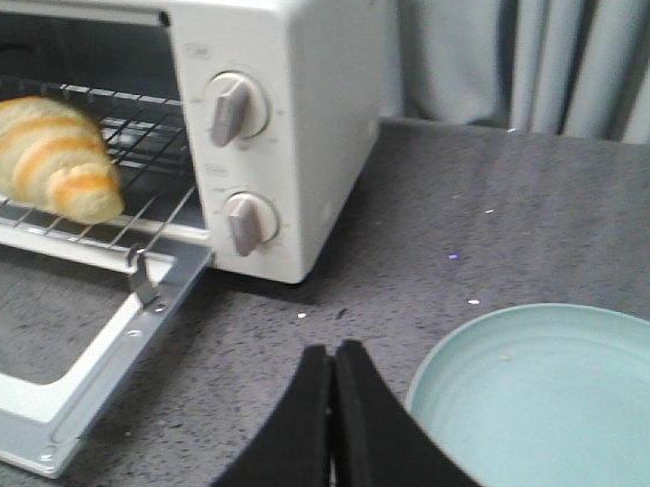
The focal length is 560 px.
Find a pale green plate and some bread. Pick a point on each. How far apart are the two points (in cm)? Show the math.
Pale green plate: pixel (564, 405), depth ≈ 32.4 cm
Bread: pixel (37, 149), depth ≈ 34.4 cm
Offset in the image plane ≈ 34.8 cm
Depth offset = 34.4 − 32.4 = 2.0 cm
Total distance = √(offset in the image plane² + depth offset²) = √(34.8² + 2.0²) = 34.9 cm
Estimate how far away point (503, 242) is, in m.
0.446
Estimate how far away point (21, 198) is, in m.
0.355
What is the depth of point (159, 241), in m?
0.389
